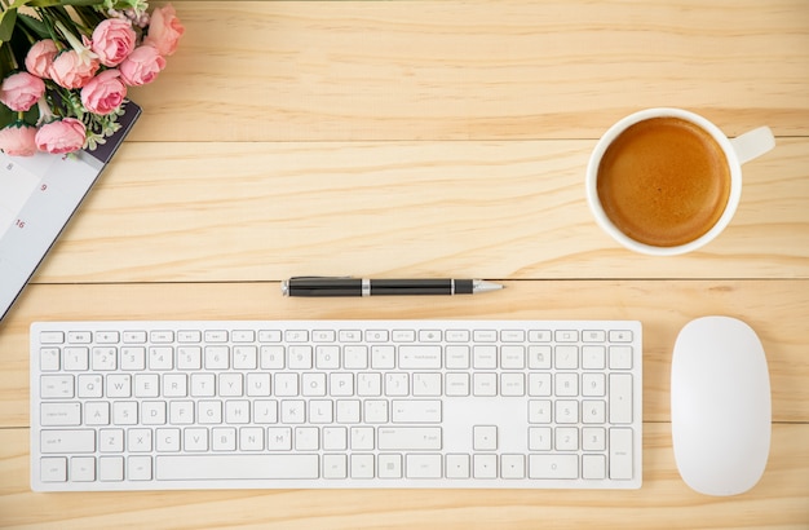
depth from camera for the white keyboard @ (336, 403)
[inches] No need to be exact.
about 30 inches
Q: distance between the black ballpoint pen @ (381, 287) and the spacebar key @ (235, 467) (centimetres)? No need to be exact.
about 16 centimetres
